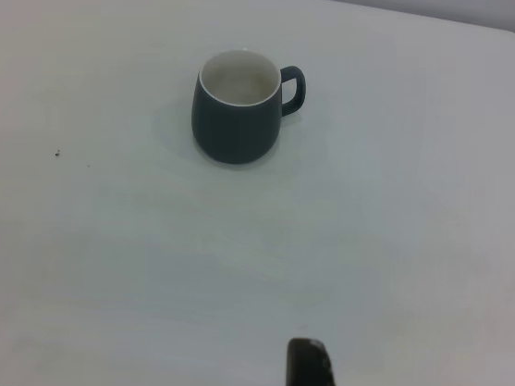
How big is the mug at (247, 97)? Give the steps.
Physical size ~ 11.2 cm
Edges: (226, 162), (261, 56)
Size in the image = sqrt((261 - 226)**2 + (162 - 56)**2) = 112 px
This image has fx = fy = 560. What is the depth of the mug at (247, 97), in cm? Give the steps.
Depth = focal length * physical size / size in the image = 560 * 11.2 / 112 = 56.0 cm
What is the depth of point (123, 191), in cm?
56.9
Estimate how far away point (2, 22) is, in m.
0.694
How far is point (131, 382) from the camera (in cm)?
46.8
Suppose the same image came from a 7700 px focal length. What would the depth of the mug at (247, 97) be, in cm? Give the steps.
Depth = focal length * physical size / size in the image = 7700 * 11.2 / 112 = 770.0 cm
